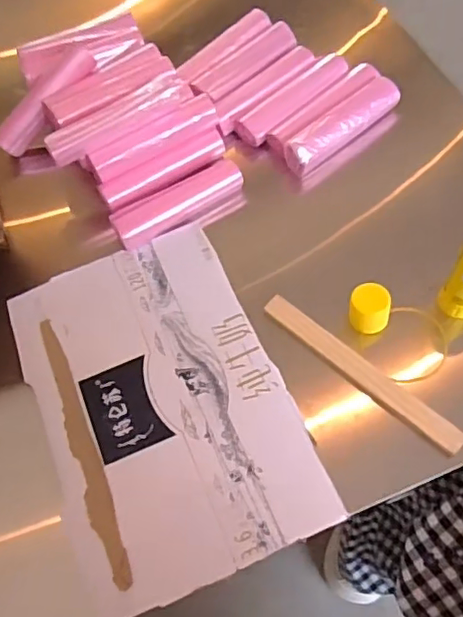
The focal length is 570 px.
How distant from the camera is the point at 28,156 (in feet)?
1.907

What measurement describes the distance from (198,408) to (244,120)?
0.281 m

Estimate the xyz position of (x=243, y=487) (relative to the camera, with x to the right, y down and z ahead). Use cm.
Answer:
(0.8, 12.6, 40.3)

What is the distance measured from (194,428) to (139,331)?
0.314 feet

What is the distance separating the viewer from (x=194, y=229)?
1.662ft

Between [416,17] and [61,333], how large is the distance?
1517 millimetres

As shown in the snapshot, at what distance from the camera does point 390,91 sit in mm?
538

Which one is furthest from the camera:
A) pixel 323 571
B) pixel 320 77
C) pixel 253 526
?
pixel 323 571

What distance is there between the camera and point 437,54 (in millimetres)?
1587

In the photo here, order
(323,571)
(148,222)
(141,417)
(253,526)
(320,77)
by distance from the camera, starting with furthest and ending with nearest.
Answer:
(323,571), (320,77), (148,222), (141,417), (253,526)

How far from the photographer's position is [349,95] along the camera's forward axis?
0.541 metres

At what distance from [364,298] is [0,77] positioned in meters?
0.623

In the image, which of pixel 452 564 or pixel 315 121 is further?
pixel 315 121

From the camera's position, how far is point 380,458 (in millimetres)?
594

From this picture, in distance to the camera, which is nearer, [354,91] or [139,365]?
[139,365]

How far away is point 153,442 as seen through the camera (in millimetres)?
423

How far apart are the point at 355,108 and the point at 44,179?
308mm

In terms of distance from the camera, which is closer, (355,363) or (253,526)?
(253,526)

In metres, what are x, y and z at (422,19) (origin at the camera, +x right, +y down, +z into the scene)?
(0.516, -0.781, 1.579)

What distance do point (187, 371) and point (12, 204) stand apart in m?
0.256

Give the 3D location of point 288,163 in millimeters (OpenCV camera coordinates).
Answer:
(52, -133, 528)

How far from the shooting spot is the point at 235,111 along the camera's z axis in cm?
55.1

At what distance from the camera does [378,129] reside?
559 mm
